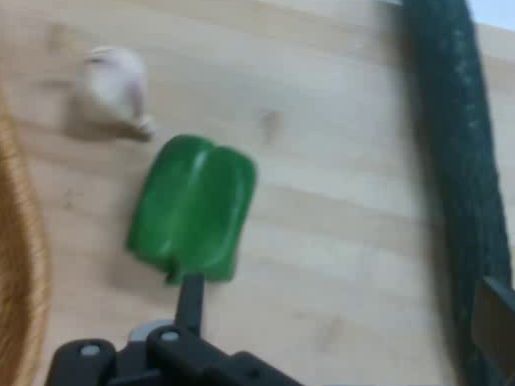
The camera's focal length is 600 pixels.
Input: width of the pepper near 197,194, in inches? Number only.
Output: 2.3
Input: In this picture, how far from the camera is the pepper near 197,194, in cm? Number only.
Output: 32.7
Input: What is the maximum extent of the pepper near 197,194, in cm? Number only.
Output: 8.4
